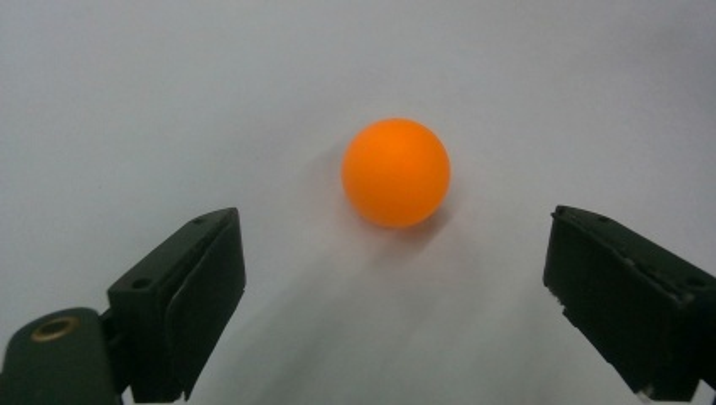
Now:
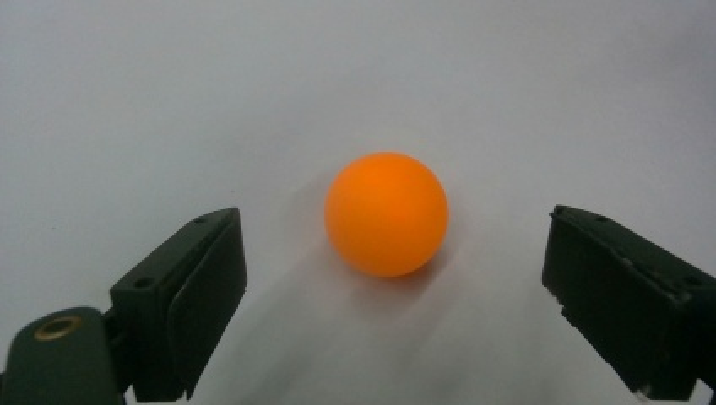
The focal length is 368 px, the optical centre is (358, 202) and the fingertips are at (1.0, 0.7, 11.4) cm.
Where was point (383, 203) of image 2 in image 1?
[394, 159]
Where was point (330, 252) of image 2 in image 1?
[345, 208]
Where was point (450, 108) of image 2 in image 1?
[452, 91]
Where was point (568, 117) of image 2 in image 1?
[562, 102]
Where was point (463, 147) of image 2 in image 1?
[464, 125]
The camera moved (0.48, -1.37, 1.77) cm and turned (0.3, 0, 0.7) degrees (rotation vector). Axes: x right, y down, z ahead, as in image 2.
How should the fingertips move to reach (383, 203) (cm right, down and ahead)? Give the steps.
Same point in image 1: (394, 159)
Lens distortion: small
With the camera's turn undone = (394, 159) rotated by (-0.3, 0, -0.7) degrees = (393, 161)
Shift in y = 161 - 203 = -42 px
Pixels from centre = 161 - 202 = -41 px
Depth = (focal length · move down - pixels from centre · move ahead) / shift = (368 · (-1.37) - (-41) · 1.77) / (-42) = (-504.16 - (-72.57)) / (-42) = -431.59 / (-42) = 10.3 cm
Right of the camera = (x - centre x) · depth / focal length = (383 - 358) · 10.3 / 368 = 0.7 cm
Down from the camera = (y - centre y) · depth / focal length = (203 - 202) · 10.3 / 368 = 0.0 cm
Offset = (right, down, depth) - fingertips = (0.7, 0.0, 10.3) - (1.0, 0.7, 11.4) = (-0.3, -0.7, -1.1) cm
Would closing now pinch that exact spot? maybe
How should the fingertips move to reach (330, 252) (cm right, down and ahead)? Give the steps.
Same point in image 1: (345, 208)
Lens distortion: small
With the camera's turn undone = (345, 208) rotated by (-0.3, 0, -0.7) degrees = (345, 210)
Shift in y = 210 - 252 = -42 px
Pixels from centre = 210 - 202 = 8 px
Depth = (focal length · move down - pixels from centre · move ahead) / shift = (368 · (-1.37) - 8 · 1.77) / (-42) = (-504.16 - 14.16) / (-42) = -518.32 / (-42) = 12.3 cm
Right of the camera = (x - centre x) · depth / focal length = (330 - 358) · 12.3 / 368 = -0.9 cm
Down from the camera = (y - centre y) · depth / focal length = (252 - 202) · 12.3 / 368 = 1.7 cm
Offset = (right, down, depth) - fingertips = (-0.9, 1.7, 12.3) - (1.0, 0.7, 11.4) = (-1.9, 1.0, 0.9) cm
Would closing now pinch that exact spot? maybe
